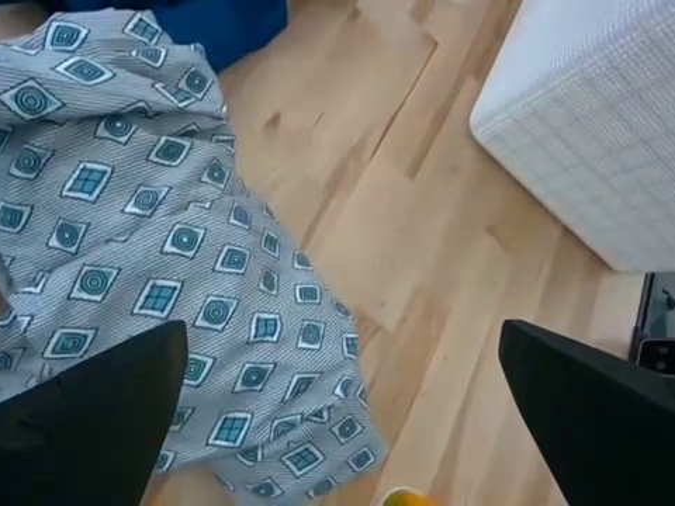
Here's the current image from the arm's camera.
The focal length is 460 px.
### Robot, how far are your fingertips from the garment seen at (128, 238)?
1. 5.6 in
2. 17.1 in
3. 9.8 in
1. 5.6 in

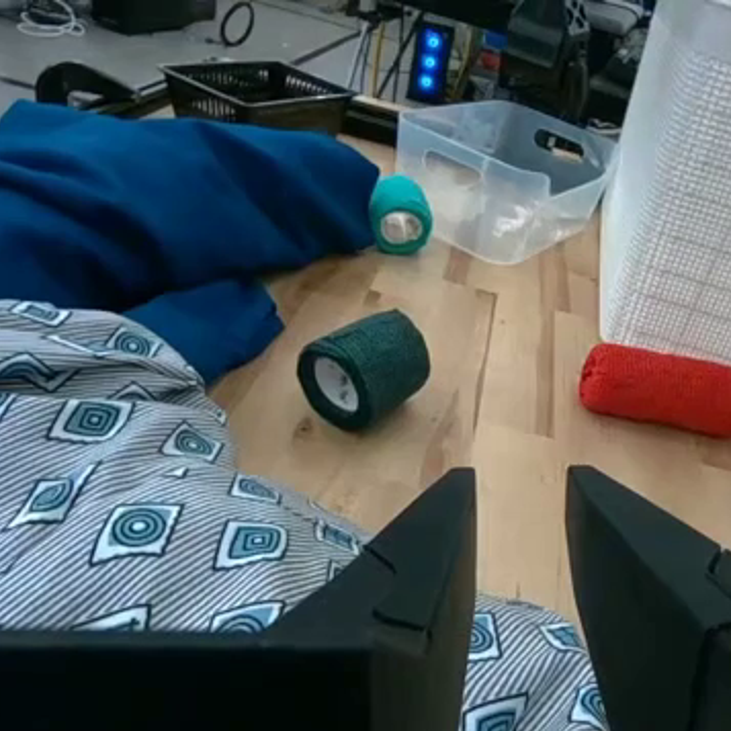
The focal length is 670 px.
### Robot, how far are your fingertips from the pale grey-blue patterned garment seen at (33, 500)?
1. 5.0 in
2. 3.4 in
3. 1.6 in
4. 2.3 in
1. 5.0 in

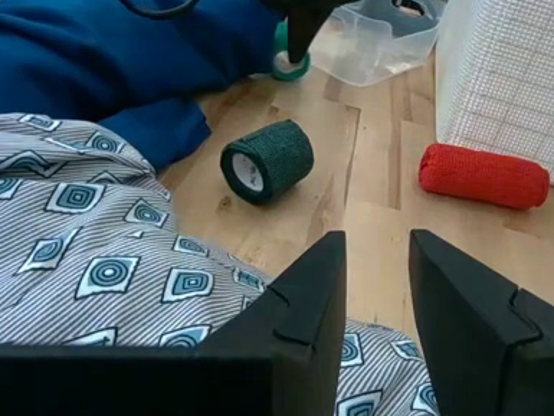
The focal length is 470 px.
### Robot, how far are your fingertips from the pale grey-blue patterned garment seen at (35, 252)?
1. 5.0 in
2. 3.0 in
3. 1.1 in
4. 1.8 in
1. 5.0 in

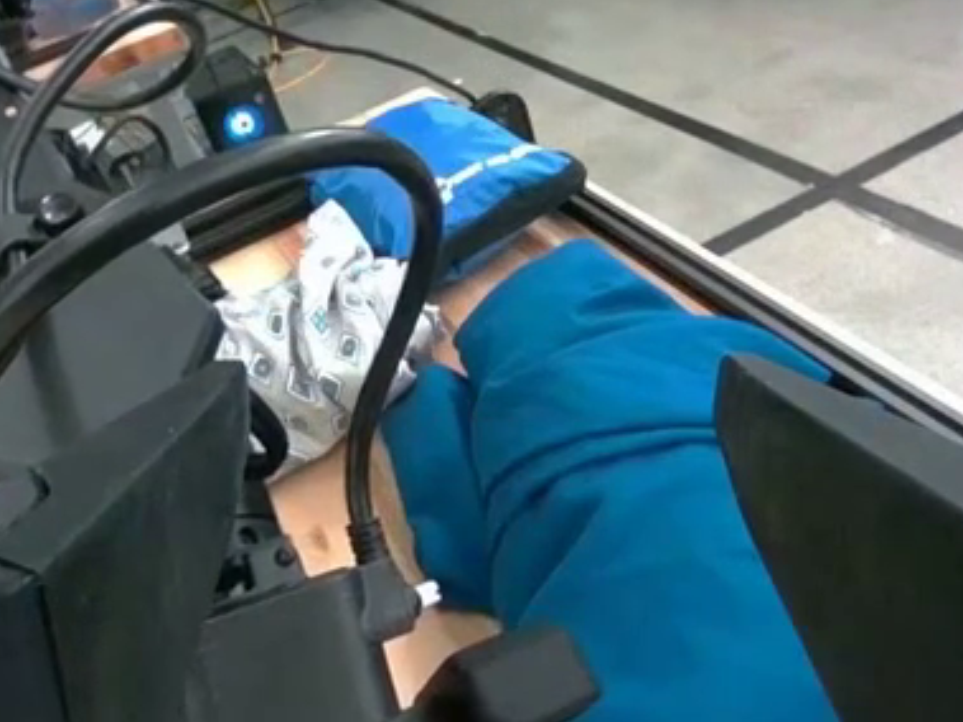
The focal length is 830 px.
### Robot, how far are your fingertips from the cloth seen at (560, 463)?
1. 19.1 in
2. 10.4 in
3. 35.3 in
4. 5.6 in
2. 10.4 in

